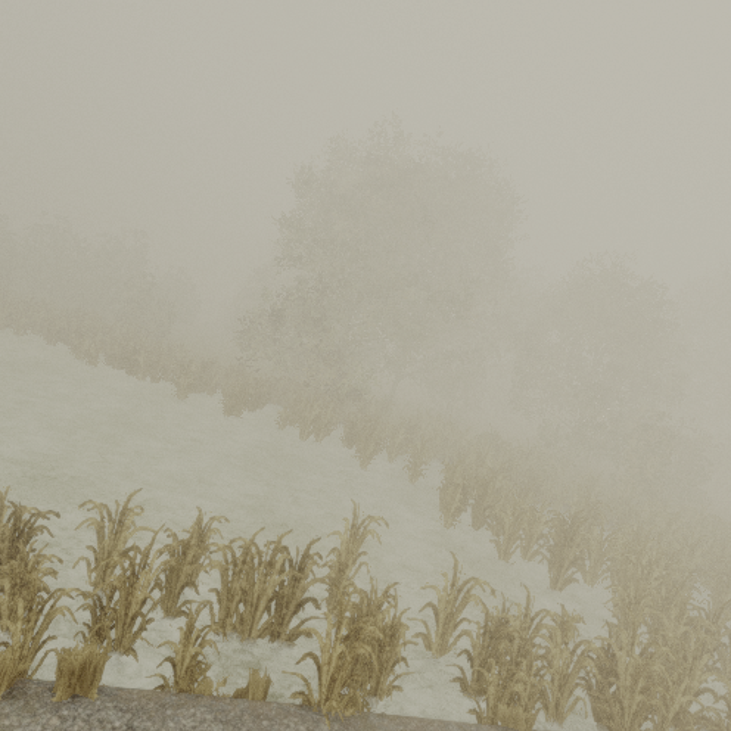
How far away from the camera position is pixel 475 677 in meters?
7.22

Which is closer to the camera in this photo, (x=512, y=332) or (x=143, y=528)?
(x=143, y=528)

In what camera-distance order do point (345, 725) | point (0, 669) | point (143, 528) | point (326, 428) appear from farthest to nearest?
point (326, 428) → point (143, 528) → point (345, 725) → point (0, 669)

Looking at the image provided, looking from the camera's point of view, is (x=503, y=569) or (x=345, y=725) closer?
(x=345, y=725)

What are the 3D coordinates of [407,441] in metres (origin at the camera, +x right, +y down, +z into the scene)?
(1.83, 3.30, 20.74)

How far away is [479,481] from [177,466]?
8.68 metres

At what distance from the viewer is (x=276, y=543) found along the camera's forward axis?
275 inches

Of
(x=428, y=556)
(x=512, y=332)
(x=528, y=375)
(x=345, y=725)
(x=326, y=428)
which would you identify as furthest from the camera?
(x=512, y=332)

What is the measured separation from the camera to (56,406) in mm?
15905

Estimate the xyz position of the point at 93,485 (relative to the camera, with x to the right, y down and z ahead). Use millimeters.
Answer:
(-6457, 2838, 11202)

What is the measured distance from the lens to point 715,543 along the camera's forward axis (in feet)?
46.3

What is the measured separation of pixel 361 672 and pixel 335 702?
1.82 metres

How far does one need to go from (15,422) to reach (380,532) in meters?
11.0

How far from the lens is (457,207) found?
84.3ft

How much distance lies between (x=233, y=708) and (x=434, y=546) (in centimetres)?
829

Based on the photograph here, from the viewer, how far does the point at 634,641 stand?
735 centimetres

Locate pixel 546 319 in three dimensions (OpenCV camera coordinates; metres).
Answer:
(10.19, -2.66, 26.69)

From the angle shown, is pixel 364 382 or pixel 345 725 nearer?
pixel 345 725

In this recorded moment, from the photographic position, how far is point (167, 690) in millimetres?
5820

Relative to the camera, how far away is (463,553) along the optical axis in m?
12.8

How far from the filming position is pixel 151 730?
15.3 ft
